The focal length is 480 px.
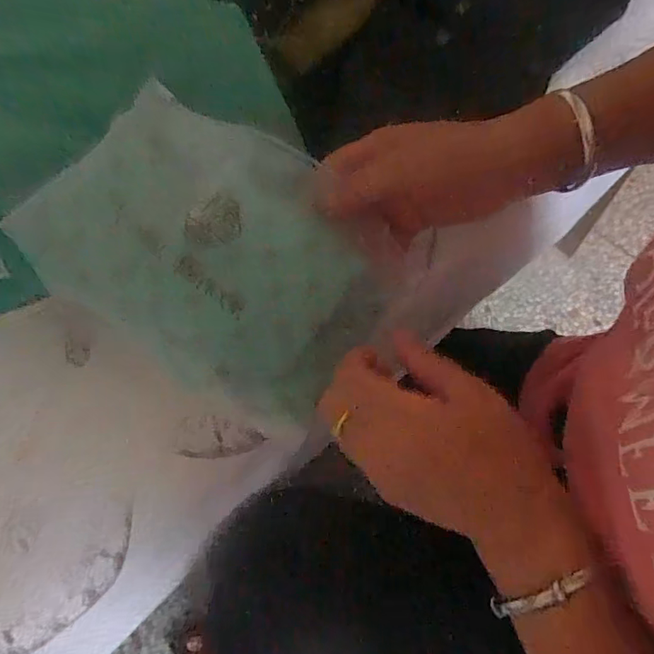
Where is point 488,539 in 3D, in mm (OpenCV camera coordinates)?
(78, 103, 231)

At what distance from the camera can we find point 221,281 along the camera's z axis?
28.3 cm

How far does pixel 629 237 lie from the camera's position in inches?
40.49

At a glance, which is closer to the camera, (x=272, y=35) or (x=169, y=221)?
(x=169, y=221)

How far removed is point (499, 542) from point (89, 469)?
0.797 ft

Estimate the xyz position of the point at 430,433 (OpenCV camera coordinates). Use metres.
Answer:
(0.052, 0.053, 0.241)

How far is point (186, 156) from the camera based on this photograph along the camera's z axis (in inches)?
11.75

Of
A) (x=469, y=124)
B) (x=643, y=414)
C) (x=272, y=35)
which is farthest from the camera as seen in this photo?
(x=272, y=35)

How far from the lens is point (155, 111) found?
0.329m

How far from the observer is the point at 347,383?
0.251 metres

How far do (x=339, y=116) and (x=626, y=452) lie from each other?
1.253 feet

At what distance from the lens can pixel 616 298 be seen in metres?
0.985

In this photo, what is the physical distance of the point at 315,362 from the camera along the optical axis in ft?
0.957

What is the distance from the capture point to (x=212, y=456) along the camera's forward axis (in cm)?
31.7

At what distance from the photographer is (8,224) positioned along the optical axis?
12.10 inches

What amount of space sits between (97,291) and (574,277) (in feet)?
3.222

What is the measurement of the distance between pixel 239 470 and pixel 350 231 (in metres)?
0.173

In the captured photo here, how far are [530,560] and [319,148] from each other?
1.259ft

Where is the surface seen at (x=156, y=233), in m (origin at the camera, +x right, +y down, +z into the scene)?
(-0.100, -0.055, 0.287)

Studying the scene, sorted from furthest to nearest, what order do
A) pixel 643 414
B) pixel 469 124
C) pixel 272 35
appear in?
1. pixel 272 35
2. pixel 469 124
3. pixel 643 414

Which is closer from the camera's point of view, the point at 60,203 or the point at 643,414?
the point at 643,414

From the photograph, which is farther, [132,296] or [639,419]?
[132,296]

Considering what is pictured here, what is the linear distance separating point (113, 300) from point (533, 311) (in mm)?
886
